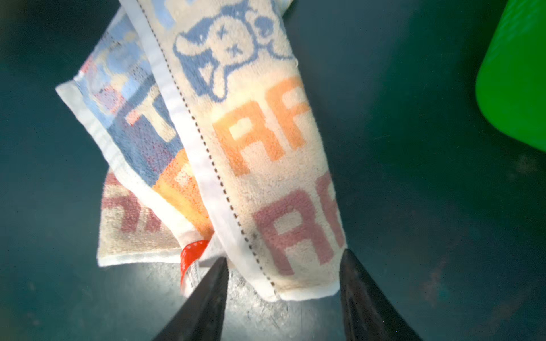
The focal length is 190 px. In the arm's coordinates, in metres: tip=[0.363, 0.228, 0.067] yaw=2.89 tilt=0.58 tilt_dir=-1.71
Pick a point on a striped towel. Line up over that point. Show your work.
Striped towel: at (265, 148)
Spot straight below the gripper: (274, 254)
Error right in the image ≈ -0.006 m
Error up in the image ≈ 0.058 m
Image right, in the arm's axes = (cos(yaw), sin(yaw)) = (cos(2.89), sin(2.89)) = (-0.969, 0.249)
Image up, in the arm's axes = (-sin(yaw), cos(yaw)) = (-0.249, -0.969)
Move = error right × image right + error up × image up = -0.006 × (-0.969, 0.249) + 0.058 × (-0.249, -0.969) = (-0.009, -0.058) m
New position = tip + move = (0.363, 0.228) + (-0.009, -0.058) = (0.354, 0.170) m
Length of the move = √((-0.009)² + (-0.058)²) = 0.059 m
Lined up already (within 0.02 m)? 0.059 ≥ 0.02, so no
